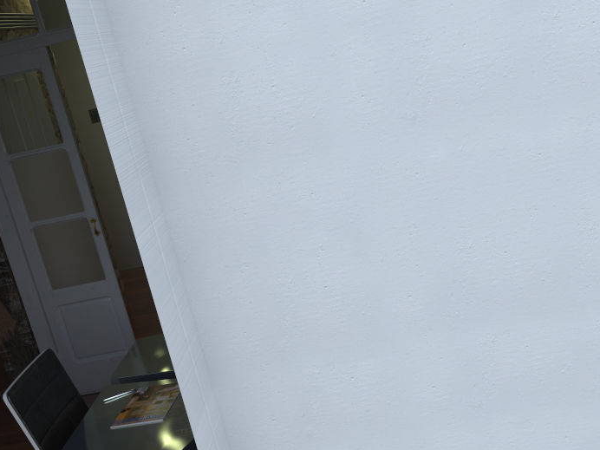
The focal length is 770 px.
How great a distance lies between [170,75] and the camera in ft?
5.16

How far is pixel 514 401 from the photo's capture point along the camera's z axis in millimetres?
1712

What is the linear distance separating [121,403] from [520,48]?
7.71 ft

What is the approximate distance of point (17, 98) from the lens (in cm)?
458

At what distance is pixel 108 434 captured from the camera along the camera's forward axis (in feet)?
9.79

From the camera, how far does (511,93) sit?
1528 millimetres

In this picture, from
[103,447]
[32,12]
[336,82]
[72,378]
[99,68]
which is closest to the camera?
[99,68]

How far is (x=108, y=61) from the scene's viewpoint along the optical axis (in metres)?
1.50

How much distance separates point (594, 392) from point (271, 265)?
77 centimetres

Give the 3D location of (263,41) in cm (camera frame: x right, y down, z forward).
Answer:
(-7, -37, 154)

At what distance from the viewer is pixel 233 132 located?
1.60 meters

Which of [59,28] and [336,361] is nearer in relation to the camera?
[336,361]

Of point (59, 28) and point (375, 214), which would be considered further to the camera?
point (59, 28)

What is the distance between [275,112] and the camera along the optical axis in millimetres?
1577

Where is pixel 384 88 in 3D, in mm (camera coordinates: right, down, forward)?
(171, -276, 1546)

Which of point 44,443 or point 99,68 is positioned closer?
point 99,68

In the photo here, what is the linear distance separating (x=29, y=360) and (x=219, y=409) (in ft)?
12.0

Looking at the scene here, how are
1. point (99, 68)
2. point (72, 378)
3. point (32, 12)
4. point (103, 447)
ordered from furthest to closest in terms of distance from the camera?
1. point (72, 378)
2. point (32, 12)
3. point (103, 447)
4. point (99, 68)

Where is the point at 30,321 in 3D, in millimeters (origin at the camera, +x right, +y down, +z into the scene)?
(-1707, 610, 4956)

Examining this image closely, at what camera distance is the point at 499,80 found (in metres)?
1.52

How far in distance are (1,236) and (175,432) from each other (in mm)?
2479

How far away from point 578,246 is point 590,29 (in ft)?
1.47

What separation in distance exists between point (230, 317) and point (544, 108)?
0.80 meters
